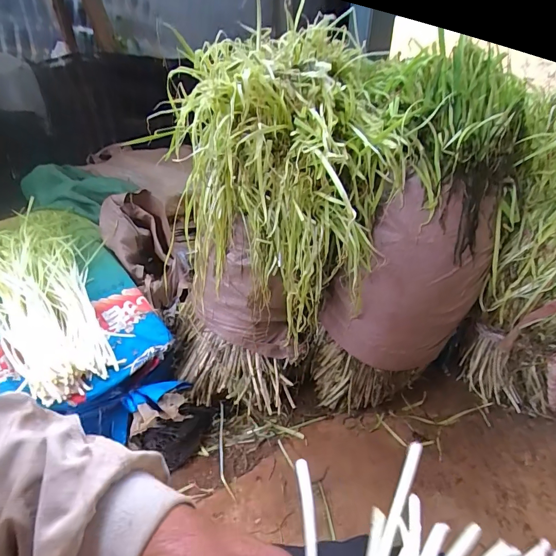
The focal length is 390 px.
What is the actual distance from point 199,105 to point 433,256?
18.29 inches

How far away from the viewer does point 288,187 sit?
1.905ft

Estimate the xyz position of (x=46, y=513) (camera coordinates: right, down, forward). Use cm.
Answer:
(-13.4, 13.6, 22.8)

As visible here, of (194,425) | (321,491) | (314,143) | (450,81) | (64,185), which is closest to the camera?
(314,143)

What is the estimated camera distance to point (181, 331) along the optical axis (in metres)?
0.892

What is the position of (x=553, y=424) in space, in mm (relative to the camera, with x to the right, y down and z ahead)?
(609, 326, 874)

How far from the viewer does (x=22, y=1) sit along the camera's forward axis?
4.314ft

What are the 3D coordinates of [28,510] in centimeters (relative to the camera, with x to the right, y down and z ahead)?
(-15.0, 14.0, 23.7)

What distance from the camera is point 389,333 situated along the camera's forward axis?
0.757 metres

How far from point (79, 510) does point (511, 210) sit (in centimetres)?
78.1

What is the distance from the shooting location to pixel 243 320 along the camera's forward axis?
0.796 metres

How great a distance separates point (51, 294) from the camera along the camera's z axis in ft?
2.655

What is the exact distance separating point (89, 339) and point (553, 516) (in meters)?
0.917

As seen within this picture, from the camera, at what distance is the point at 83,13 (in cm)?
133.9

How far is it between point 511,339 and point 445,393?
190mm

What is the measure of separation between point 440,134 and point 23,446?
66.6 centimetres

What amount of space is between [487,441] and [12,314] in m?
0.979

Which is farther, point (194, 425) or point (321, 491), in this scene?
point (194, 425)

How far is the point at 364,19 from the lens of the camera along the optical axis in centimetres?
96.9

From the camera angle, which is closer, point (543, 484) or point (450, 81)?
point (450, 81)

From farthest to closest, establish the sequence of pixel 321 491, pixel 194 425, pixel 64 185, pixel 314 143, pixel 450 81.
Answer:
pixel 64 185 > pixel 194 425 > pixel 321 491 > pixel 450 81 > pixel 314 143

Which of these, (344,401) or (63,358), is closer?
(63,358)

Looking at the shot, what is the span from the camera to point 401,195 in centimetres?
66.1
